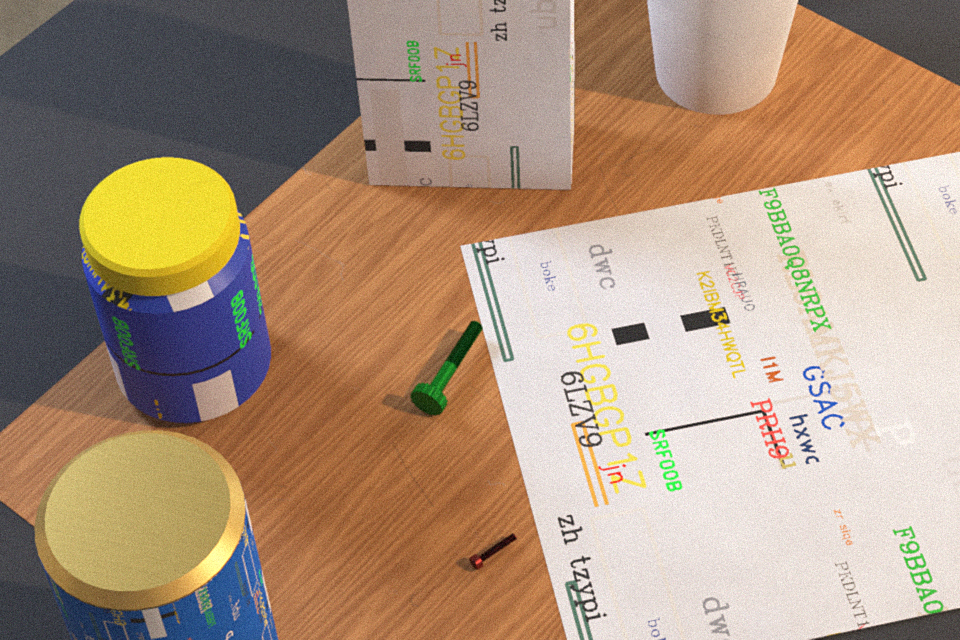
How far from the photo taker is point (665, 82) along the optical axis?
2.966ft

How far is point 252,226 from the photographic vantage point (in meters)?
0.873

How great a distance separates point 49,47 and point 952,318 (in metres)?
0.422

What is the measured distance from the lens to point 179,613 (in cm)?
63.5

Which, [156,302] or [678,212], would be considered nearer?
[156,302]

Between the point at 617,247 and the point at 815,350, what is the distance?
0.310ft

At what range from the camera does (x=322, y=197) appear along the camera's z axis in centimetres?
88.2

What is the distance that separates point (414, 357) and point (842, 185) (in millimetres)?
199

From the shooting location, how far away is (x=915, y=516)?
0.774m

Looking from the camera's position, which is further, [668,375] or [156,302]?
[668,375]

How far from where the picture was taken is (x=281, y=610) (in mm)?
760

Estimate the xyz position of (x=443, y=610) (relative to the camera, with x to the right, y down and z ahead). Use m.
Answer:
(-0.013, 0.106, 0.757)

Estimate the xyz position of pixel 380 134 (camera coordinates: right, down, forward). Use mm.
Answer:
(-41, -77, 858)

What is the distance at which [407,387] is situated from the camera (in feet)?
2.687

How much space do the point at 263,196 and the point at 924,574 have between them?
0.320m

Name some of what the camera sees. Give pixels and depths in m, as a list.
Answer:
- jar [175, 289]: 0.745 m

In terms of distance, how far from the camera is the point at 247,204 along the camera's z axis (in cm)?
88.2

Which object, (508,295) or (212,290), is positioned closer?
(212,290)
